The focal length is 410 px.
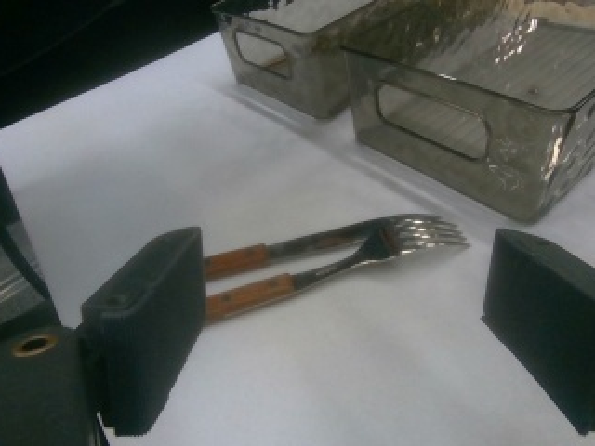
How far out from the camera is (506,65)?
0.350 meters

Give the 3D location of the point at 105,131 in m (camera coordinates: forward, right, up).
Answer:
(0.416, -0.196, 0.094)

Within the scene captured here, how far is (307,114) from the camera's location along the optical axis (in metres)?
0.362

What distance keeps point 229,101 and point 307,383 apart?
0.994 feet

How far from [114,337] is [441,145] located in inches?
8.93

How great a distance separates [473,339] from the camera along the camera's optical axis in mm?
192

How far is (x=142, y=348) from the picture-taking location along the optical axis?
0.068 metres

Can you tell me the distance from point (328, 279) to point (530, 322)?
0.153m

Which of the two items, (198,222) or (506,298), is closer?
(506,298)

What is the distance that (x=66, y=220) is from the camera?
0.325 meters

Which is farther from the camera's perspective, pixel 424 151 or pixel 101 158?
pixel 101 158

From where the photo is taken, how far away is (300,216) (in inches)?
10.82

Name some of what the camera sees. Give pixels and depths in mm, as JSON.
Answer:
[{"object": "knife", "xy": [315, 244], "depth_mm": 248}, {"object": "fork", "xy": [426, 231], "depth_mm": 231}]

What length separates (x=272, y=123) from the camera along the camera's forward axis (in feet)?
1.196

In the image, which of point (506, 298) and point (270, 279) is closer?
point (506, 298)

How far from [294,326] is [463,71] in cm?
28.1

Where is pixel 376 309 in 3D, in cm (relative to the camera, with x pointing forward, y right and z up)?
(21.4, 4.2, -4.6)

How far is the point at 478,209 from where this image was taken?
0.809 ft
